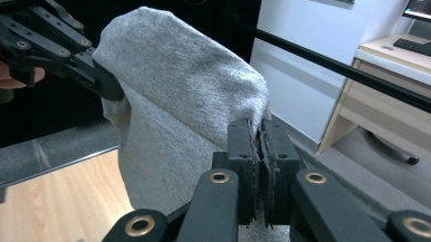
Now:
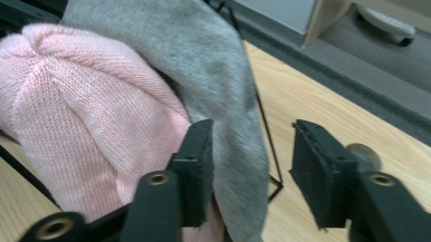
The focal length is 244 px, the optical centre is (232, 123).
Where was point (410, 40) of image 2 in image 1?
[417, 160]
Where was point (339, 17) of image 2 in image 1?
[351, 130]
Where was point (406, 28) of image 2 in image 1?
[410, 151]
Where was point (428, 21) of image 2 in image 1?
[424, 152]
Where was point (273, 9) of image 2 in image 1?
[293, 119]
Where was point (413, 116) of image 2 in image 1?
hidden
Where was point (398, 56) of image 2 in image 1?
[405, 173]
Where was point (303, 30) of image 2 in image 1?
[318, 140]
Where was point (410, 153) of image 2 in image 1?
out of view
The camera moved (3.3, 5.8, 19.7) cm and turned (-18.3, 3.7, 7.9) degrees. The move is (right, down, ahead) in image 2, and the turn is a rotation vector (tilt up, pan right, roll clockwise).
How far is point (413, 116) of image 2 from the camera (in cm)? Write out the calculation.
In image 1: hidden, so can't triangulate
Depth ≈ 114.2 cm
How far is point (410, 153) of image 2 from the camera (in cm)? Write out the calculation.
In image 1: out of view, so can't triangulate
Depth ≈ 31.9 cm
